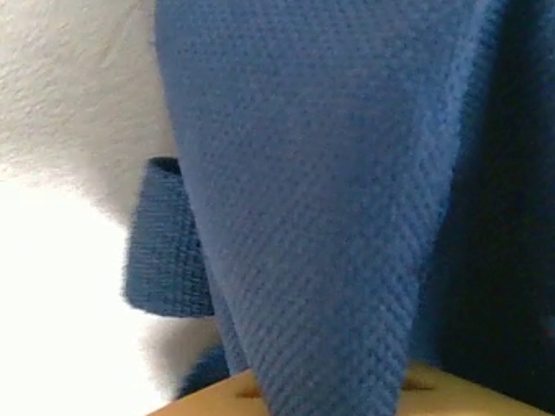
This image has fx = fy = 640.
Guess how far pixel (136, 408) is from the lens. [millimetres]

143

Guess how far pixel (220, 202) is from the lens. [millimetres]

70

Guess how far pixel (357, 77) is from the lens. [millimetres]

61

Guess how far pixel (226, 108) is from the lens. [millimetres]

69

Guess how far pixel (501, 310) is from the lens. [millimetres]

82

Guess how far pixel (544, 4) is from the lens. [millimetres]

66

